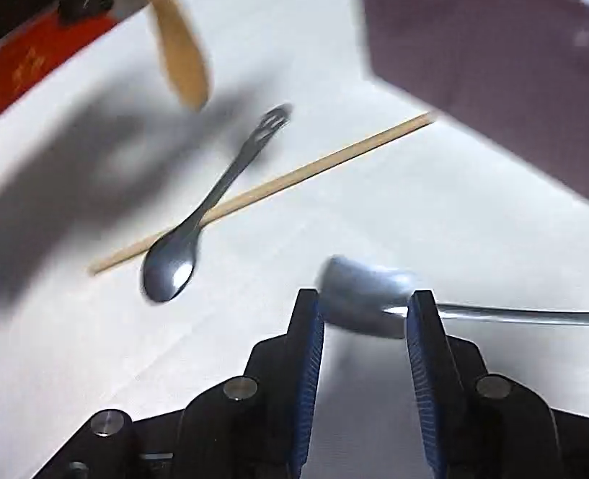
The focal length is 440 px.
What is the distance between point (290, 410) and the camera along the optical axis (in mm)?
79

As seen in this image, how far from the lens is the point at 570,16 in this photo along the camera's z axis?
124 millimetres

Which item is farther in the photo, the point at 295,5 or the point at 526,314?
the point at 295,5

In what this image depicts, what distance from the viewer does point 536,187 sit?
196mm

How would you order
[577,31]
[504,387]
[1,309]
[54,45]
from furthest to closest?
[54,45]
[1,309]
[577,31]
[504,387]

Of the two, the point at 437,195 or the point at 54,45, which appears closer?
the point at 437,195

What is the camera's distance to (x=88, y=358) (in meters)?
0.197

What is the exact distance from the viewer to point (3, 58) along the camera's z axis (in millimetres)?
1514

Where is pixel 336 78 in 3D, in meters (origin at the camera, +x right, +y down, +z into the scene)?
(0.024, -0.099, 0.261)

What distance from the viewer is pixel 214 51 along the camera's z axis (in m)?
0.301

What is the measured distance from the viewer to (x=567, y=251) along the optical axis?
176 mm

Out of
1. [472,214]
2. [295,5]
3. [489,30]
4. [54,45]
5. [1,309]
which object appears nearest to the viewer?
[489,30]

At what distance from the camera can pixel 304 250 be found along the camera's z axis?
205mm

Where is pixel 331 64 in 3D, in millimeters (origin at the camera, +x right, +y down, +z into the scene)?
(22, -112, 269)

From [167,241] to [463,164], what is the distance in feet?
0.507

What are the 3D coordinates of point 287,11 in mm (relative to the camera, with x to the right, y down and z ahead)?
(-10, -175, 313)

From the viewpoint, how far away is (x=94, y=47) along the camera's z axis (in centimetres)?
34.6

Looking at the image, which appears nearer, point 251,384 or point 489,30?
point 251,384

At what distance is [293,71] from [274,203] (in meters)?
0.104

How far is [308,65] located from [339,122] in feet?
0.192

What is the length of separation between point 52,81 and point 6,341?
23.5cm

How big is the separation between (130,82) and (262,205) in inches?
6.55

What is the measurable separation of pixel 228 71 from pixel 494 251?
0.679ft
